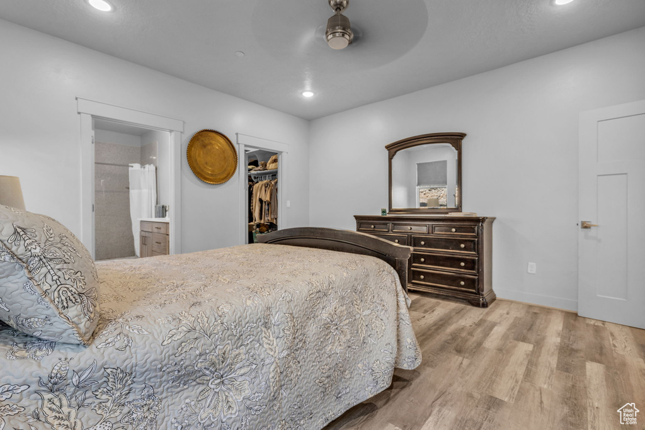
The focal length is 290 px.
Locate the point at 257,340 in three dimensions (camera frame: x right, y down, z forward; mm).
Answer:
(-227, 436, 1014)

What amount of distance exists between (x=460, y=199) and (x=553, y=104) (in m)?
1.30

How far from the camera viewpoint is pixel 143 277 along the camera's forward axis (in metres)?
1.29

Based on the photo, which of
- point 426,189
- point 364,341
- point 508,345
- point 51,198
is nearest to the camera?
point 364,341

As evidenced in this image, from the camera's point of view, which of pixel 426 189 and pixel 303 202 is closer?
pixel 426 189

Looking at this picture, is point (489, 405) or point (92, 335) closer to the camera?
point (92, 335)

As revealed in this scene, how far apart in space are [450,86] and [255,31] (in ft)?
8.01

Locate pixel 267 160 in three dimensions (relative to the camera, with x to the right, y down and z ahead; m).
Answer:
(-1.19, -1.19, 6.31)

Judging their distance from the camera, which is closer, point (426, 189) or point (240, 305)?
point (240, 305)

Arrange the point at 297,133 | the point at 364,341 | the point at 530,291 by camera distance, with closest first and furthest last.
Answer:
1. the point at 364,341
2. the point at 530,291
3. the point at 297,133

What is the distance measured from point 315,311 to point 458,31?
108 inches

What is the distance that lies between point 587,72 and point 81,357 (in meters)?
4.15

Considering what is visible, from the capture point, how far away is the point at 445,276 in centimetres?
331

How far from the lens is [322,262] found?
1.56 metres

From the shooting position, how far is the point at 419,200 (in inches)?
152

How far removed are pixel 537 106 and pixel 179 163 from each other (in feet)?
13.3

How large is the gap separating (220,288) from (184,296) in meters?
0.13

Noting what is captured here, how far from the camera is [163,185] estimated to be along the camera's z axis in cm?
462

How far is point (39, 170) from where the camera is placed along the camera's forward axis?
2566 mm

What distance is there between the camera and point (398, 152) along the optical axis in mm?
4105

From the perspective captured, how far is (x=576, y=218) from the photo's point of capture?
2.88 m

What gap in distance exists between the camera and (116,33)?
2590 millimetres

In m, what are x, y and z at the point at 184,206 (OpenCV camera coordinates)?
(-1.68, -0.10, 3.57)
